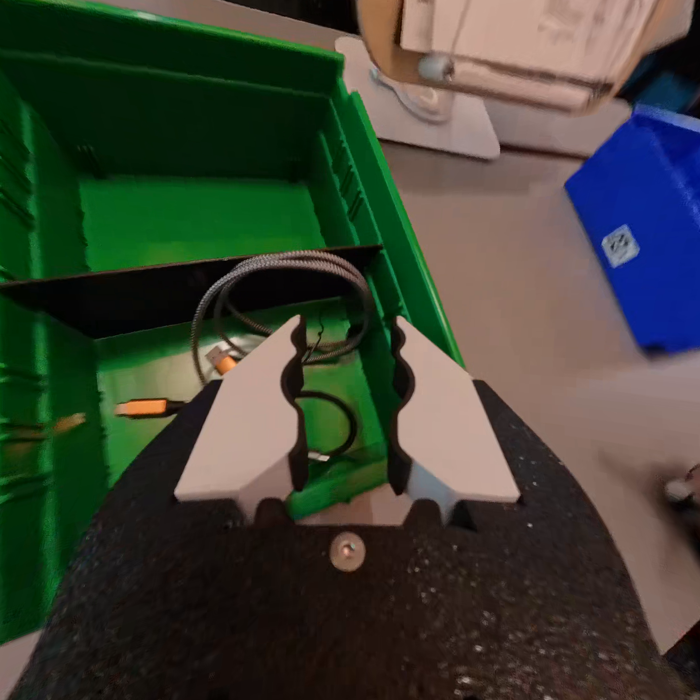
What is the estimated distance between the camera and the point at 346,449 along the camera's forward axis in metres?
0.225

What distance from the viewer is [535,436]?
0.248ft

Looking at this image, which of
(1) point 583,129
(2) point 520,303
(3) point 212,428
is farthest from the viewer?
(1) point 583,129

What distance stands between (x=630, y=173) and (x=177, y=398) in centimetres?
56.0

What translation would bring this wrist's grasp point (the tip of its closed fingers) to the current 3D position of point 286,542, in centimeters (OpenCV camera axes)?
(-1.1, 4.8, -10.2)

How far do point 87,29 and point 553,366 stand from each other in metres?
0.456

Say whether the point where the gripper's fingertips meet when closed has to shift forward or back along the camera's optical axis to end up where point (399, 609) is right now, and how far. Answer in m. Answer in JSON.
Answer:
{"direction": "back", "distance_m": 0.109}

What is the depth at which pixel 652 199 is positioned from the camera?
0.351 meters

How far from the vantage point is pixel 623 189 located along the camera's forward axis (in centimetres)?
37.7

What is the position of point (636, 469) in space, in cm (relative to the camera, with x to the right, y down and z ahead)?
(31.6, 13.2, 32.4)

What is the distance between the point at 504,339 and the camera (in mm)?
320

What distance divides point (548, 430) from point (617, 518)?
10.9cm

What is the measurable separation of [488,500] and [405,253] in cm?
15.3

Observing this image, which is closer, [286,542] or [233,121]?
[286,542]

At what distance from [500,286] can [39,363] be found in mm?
392

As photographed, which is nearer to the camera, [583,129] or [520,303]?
[520,303]

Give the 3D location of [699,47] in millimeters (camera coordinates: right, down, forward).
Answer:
(2507, -2170, 2105)

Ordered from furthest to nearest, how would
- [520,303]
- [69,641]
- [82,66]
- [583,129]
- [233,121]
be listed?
1. [583,129]
2. [520,303]
3. [233,121]
4. [82,66]
5. [69,641]

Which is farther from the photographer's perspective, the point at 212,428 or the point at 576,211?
the point at 576,211

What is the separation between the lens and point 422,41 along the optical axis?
230 mm

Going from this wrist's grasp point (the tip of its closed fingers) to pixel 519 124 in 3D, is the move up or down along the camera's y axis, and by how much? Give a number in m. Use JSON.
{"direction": "up", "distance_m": 0.340}

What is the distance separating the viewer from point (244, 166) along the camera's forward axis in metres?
0.263

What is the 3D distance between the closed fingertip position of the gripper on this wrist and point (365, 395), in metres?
0.112

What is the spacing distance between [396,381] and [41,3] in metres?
0.259

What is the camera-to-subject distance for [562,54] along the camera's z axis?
0.916ft

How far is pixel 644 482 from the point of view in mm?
323

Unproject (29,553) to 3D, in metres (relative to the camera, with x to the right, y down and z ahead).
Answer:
(-0.129, 0.082, 0.118)
